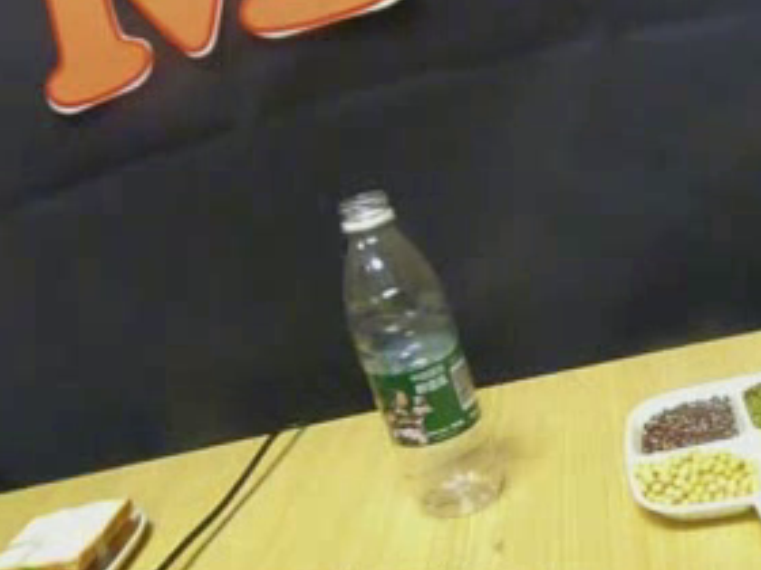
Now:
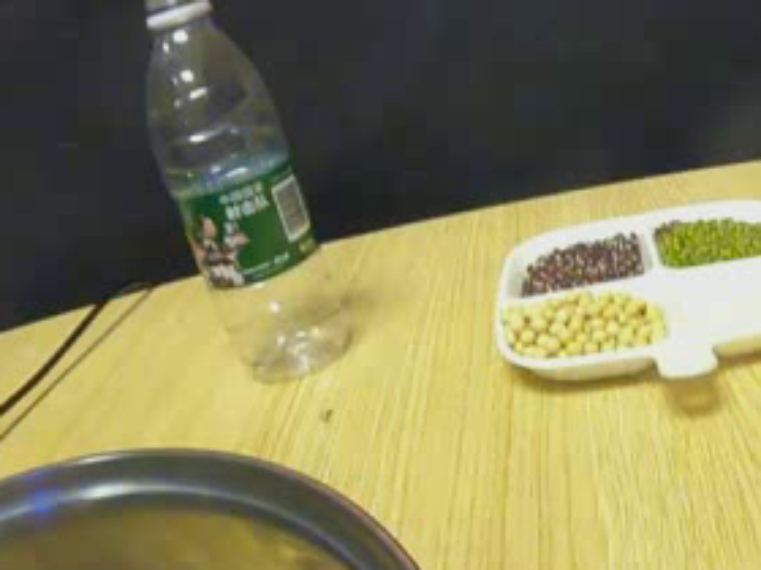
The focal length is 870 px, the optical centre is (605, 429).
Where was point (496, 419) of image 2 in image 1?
[634, 550]
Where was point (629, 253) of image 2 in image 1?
[725, 414]
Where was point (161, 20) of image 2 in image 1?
[355, 225]
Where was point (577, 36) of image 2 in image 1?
[669, 207]
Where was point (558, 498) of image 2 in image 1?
out of view
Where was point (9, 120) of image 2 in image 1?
[164, 267]
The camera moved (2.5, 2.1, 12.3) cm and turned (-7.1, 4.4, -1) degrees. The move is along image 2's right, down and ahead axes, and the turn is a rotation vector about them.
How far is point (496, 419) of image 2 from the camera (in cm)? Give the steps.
In image 1: (634, 550)
Lens distortion: too large to triangulate
Estimated depth ~ 35.8 cm
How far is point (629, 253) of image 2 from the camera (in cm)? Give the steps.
In image 1: (725, 414)
Lens distortion: too large to triangulate
Estimated depth ~ 43.5 cm
